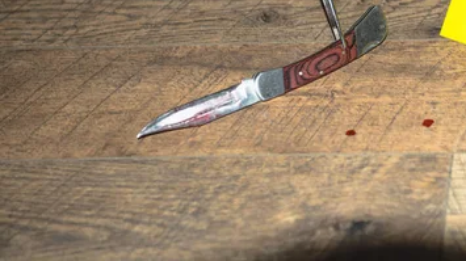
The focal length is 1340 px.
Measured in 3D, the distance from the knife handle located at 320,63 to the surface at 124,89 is 133 millimeters.
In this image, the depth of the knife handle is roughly 858 millimeters.
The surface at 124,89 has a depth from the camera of 877 millimeters.
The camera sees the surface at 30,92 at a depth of 883 millimeters.
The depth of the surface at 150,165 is 817 millimeters.
